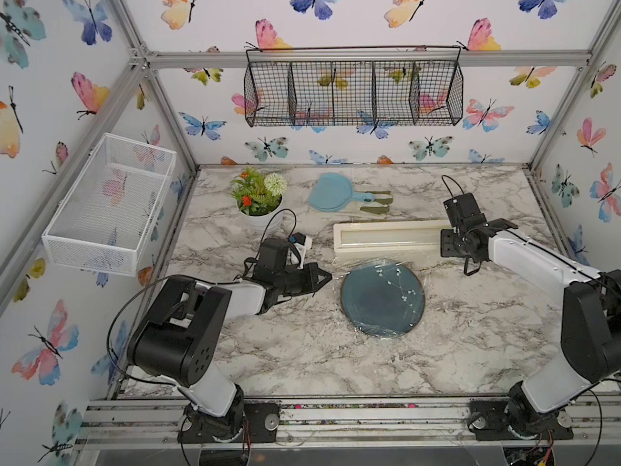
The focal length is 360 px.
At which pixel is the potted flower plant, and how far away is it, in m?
(259, 198), 0.904 m
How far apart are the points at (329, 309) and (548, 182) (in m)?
0.849
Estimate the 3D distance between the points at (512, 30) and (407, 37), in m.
0.271
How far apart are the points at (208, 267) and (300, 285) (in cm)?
31.7
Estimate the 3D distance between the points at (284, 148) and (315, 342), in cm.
64.3
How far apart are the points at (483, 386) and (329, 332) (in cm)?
36.8
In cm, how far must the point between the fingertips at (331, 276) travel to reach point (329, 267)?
6.7
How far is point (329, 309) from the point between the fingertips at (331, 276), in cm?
8.3
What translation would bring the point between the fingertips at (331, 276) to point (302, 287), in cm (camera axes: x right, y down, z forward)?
-6.4, 0.6, -9.1
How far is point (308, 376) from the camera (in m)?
0.816
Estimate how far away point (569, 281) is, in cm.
49.4
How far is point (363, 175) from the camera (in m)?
1.216
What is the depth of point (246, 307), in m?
0.638
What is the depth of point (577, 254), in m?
1.057
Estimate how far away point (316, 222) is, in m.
1.092
